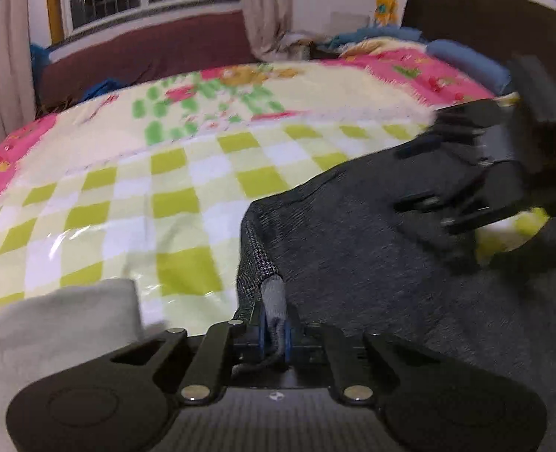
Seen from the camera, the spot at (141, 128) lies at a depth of 19.1 inches.
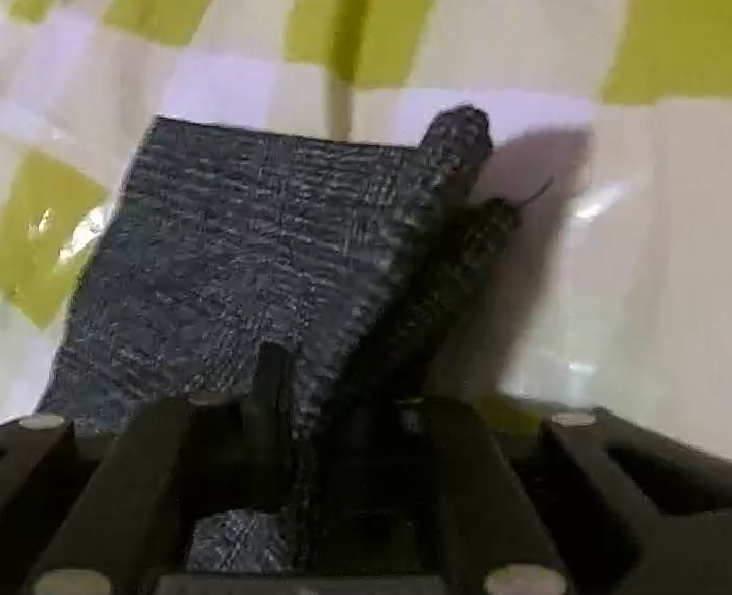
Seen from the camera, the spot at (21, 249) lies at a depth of 10.4 inches.
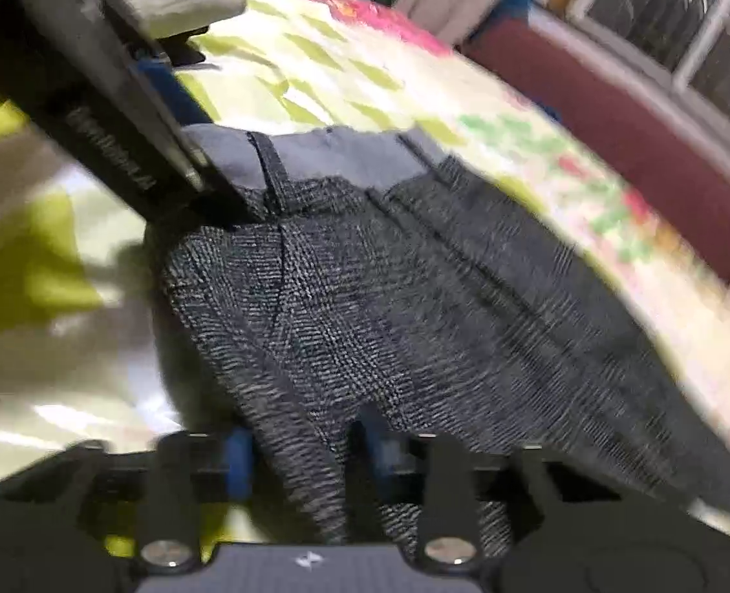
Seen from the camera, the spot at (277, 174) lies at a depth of 8.7 inches.
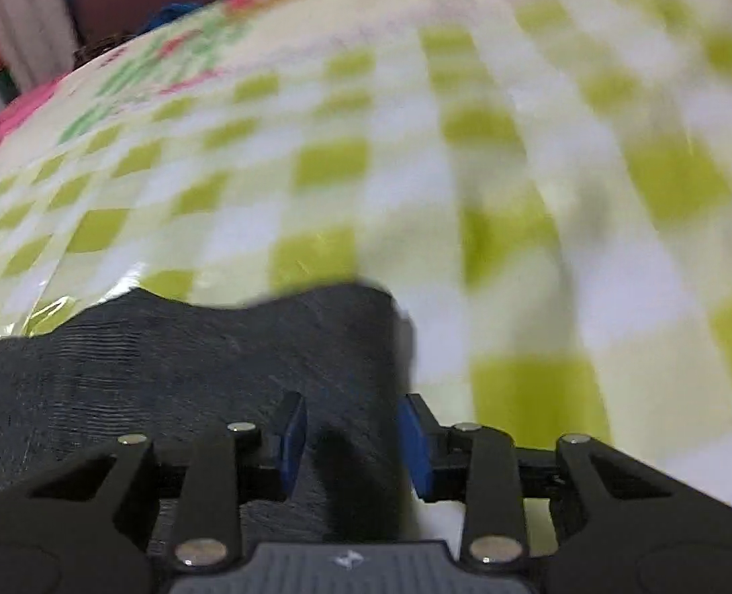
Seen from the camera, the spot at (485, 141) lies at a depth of 12.8 inches.
